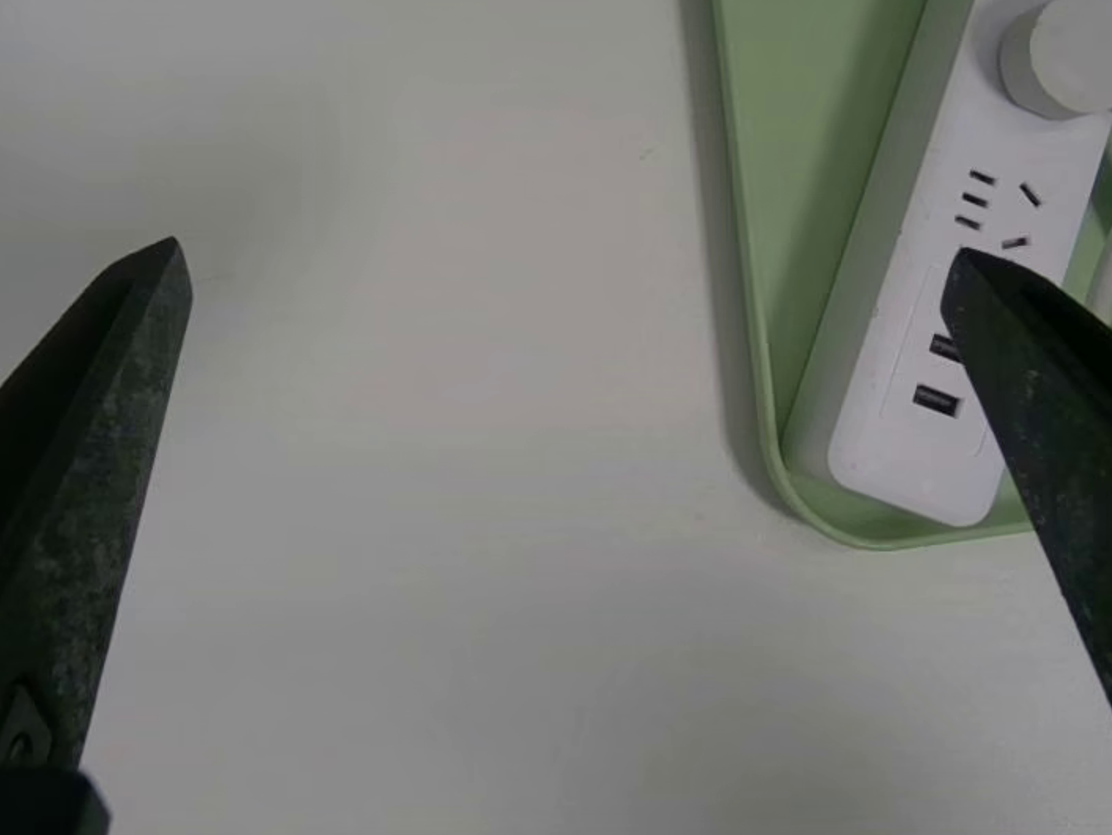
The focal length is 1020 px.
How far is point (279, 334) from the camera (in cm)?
28.1
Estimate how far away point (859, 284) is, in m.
0.275
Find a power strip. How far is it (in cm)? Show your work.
Position in the image: (982, 169)
Endpoints: (903, 72), (1108, 138)
Size in pixels = √((1108 − 903)² + (138 − 72)²) = 215 px
Real size ≈ 5.6 cm
Distance from the camera = focal length × real size ÷ size in pixels = 1020 × 5.6 ÷ 215 = 26.6 cm
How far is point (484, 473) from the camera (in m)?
0.284
